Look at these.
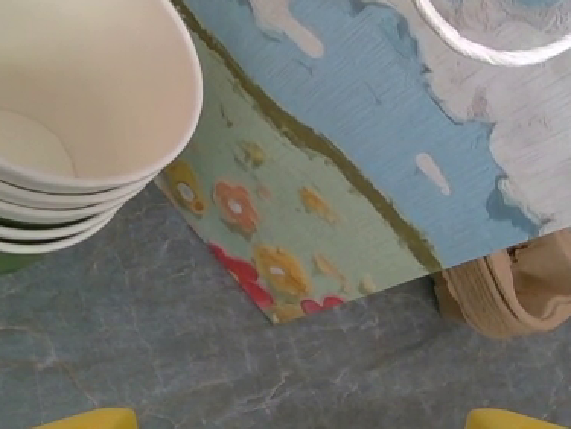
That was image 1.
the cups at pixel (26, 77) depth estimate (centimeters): 24.3
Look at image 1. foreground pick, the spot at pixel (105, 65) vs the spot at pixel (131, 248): spot at pixel (105, 65)
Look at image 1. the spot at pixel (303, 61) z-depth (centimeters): 24.0
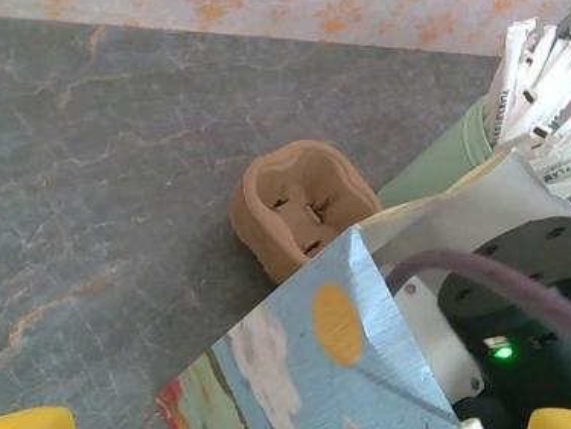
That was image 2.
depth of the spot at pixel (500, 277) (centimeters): 18.3
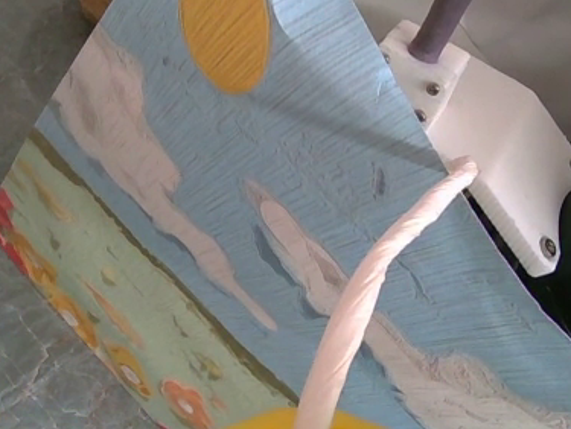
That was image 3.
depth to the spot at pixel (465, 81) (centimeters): 16.6
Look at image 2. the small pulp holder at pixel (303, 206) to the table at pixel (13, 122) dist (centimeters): 23.8
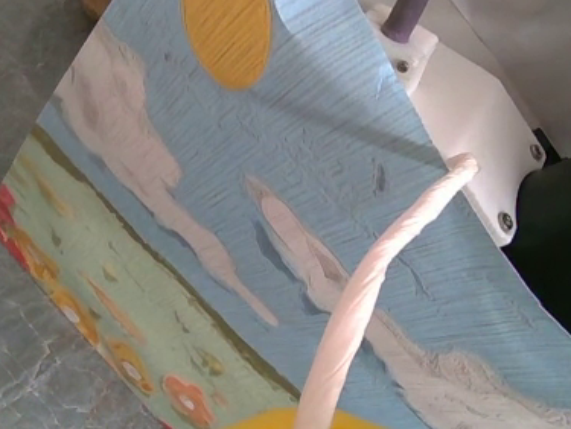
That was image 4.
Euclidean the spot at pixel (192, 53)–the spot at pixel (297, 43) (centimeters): 3.0
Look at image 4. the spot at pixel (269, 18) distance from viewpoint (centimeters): 11.7
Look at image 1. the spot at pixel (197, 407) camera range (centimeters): 34.2
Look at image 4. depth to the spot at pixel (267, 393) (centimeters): 23.1
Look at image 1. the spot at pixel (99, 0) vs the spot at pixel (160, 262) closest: spot at pixel (99, 0)
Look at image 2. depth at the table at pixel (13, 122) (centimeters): 46.6
